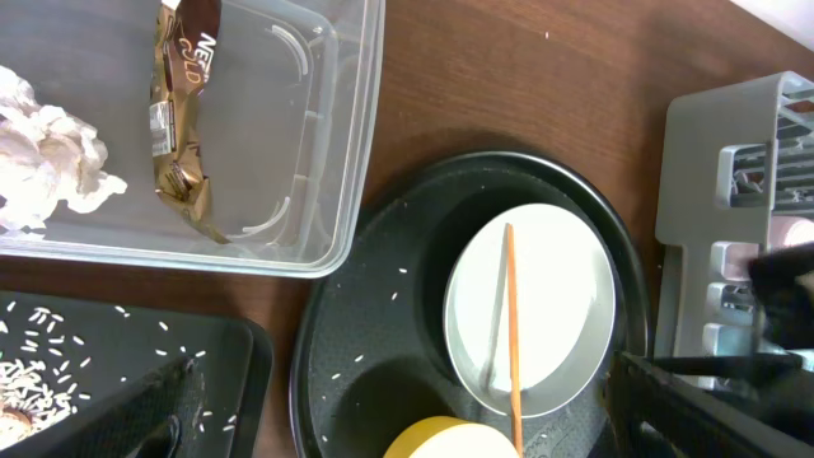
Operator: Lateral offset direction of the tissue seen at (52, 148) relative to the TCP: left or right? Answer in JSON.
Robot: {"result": "left"}
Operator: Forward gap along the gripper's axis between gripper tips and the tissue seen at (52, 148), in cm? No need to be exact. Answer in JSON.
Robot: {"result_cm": 13}
